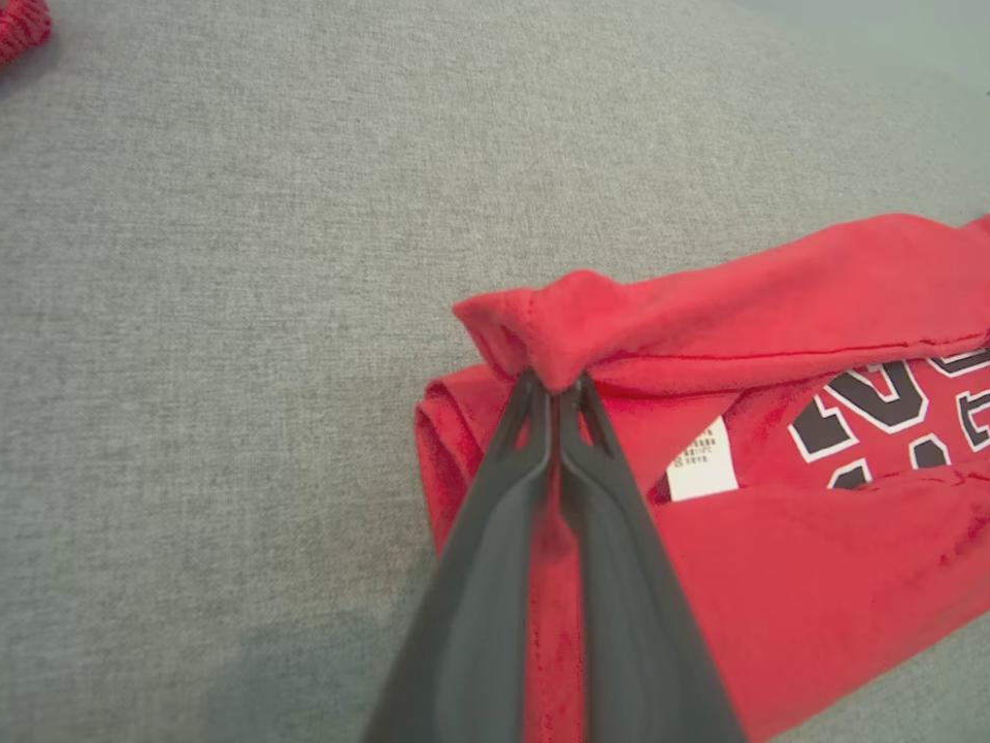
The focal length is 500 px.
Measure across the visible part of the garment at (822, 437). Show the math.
Real size ~ 13.9 cm
Edges: (787, 245), (867, 680)
Size in pixels = sqrt((867 - 787)**2 + (680 - 245)**2) = 442 px
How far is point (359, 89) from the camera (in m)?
0.182
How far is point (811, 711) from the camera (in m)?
0.144
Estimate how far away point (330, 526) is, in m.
0.125
